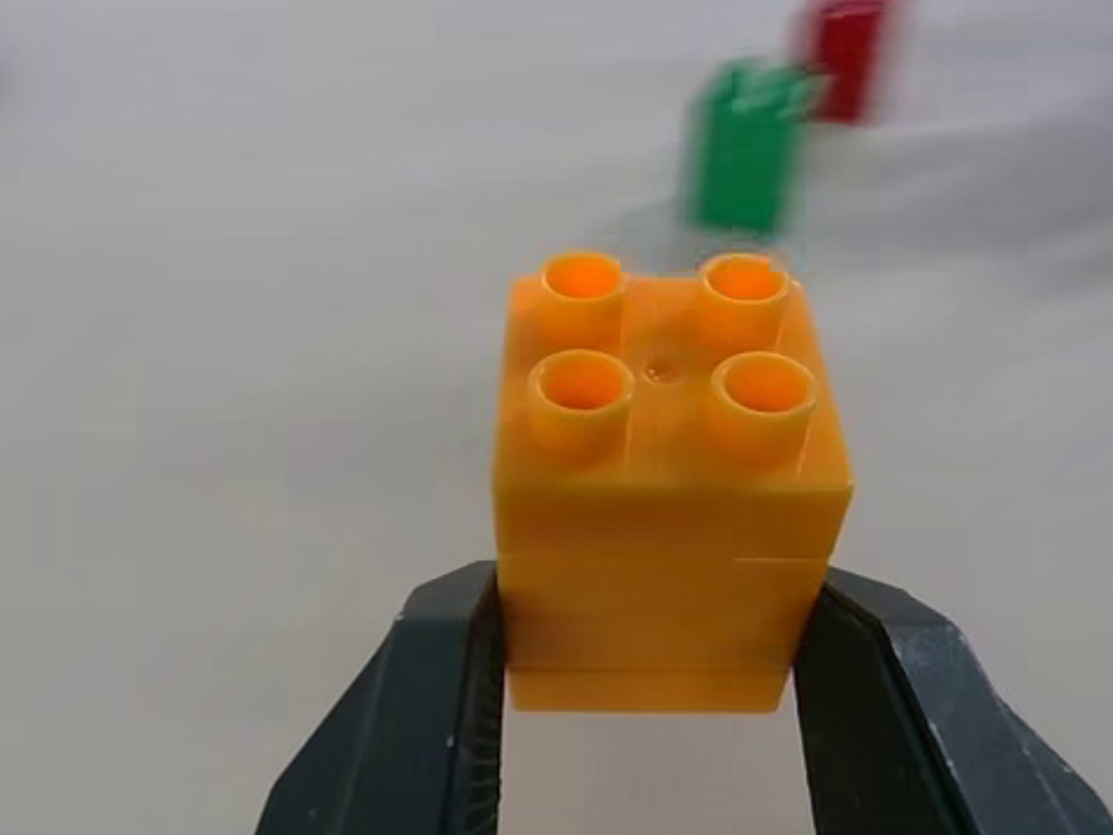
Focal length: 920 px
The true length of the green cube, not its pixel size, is 4.6 cm.
